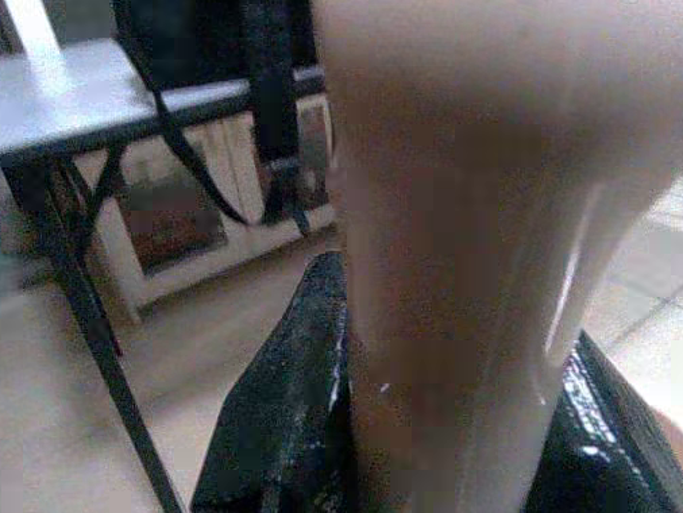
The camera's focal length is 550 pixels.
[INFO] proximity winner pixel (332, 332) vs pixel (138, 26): pixel (332, 332)
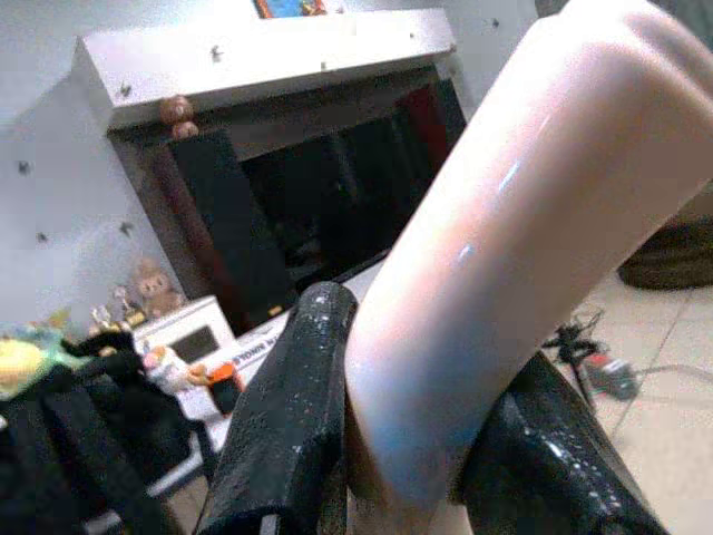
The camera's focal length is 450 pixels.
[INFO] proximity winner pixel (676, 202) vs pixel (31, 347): pixel (676, 202)
